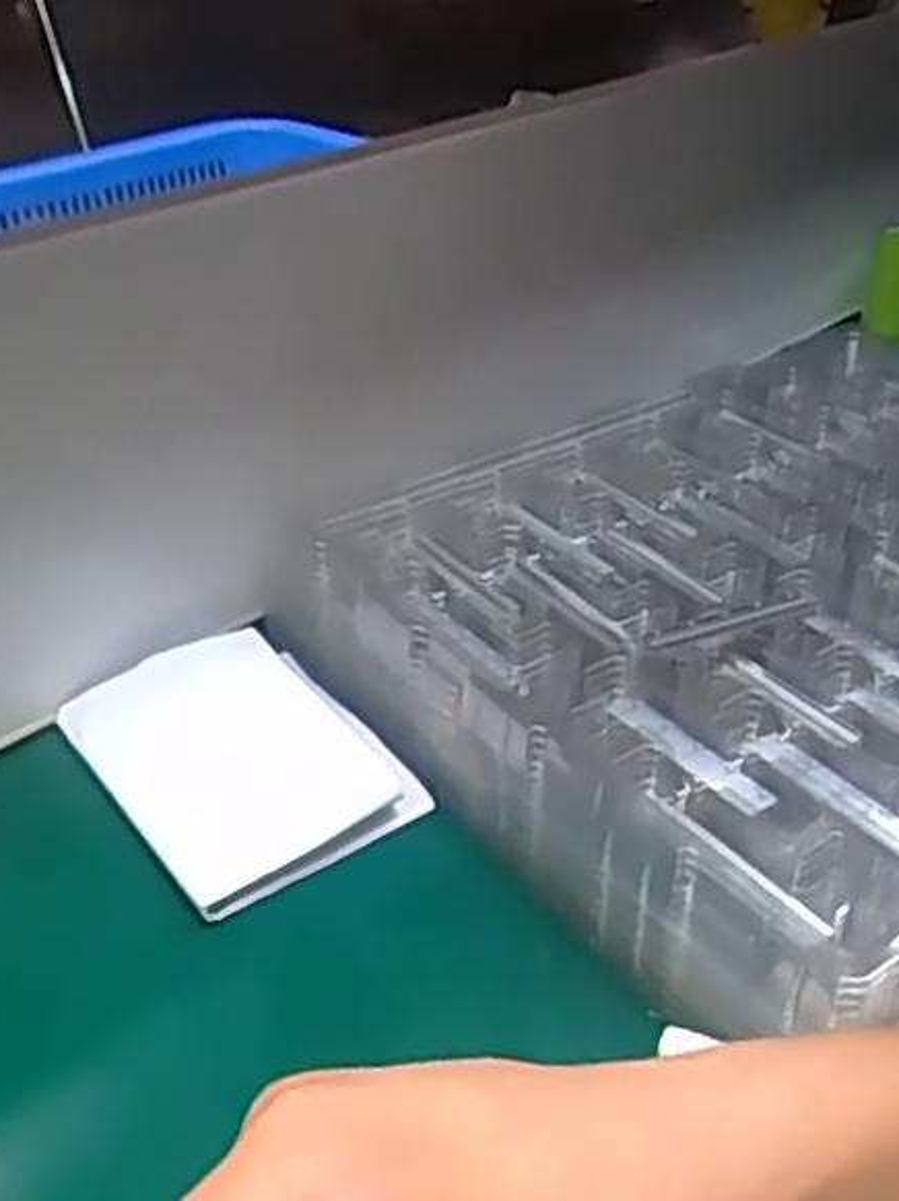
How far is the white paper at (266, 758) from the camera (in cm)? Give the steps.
Endpoints: (157, 653), (321, 867)
Physical size ~ 11.9 cm
Size in the image = sqrt((321 - 157)**2 + (867 - 653)**2) = 270 px
Focal length ~ 1290 px
Depth = focal length * physical size / size in the image = 1290 * 11.9 / 270 = 56.9 cm
